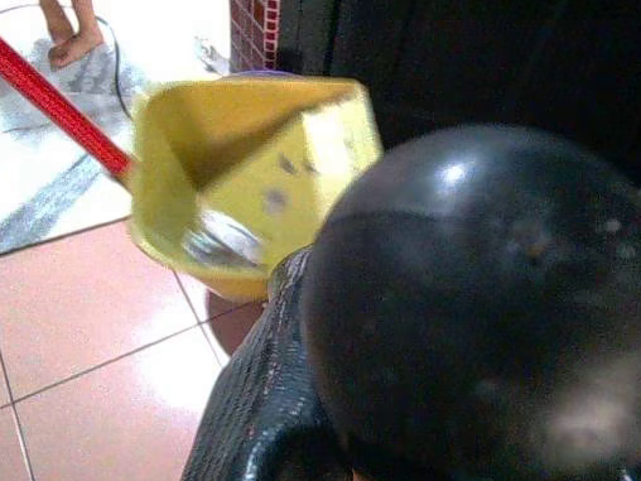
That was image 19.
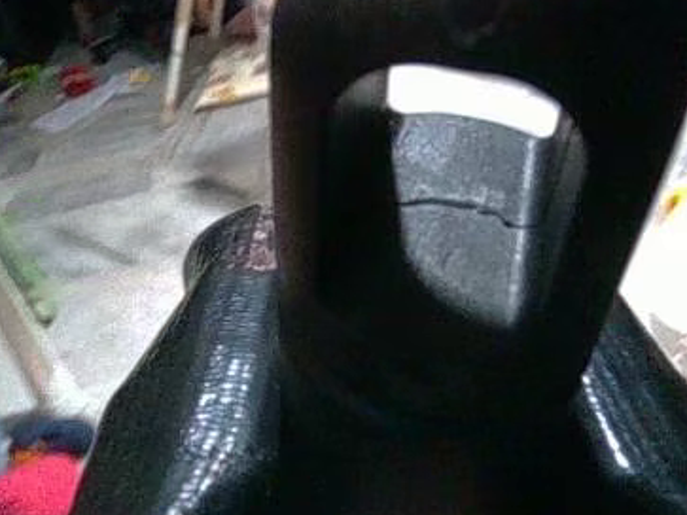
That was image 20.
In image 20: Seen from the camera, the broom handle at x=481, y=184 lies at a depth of 6.6 cm.
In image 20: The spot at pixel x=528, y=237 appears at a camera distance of 6.3 cm.
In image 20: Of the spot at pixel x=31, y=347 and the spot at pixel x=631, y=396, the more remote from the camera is the spot at pixel x=31, y=347.
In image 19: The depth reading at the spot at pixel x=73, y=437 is 82.1 cm.
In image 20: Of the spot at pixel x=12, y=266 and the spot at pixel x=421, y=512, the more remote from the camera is the spot at pixel x=12, y=266.
